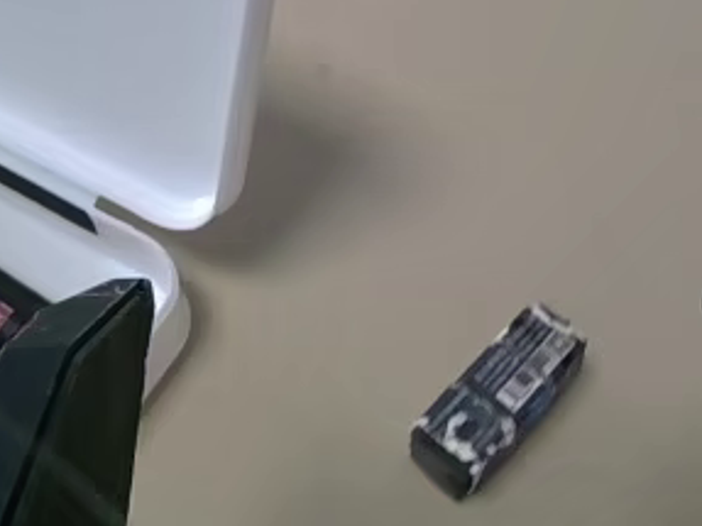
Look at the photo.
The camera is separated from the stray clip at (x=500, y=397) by 19.3 cm.
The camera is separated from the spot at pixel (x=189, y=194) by 20.4 cm.
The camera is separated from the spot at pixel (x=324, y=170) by 24.2 cm.
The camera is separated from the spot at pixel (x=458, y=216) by 23.5 cm.
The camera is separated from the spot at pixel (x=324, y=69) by 26.0 cm.
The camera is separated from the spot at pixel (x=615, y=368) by 21.4 cm.
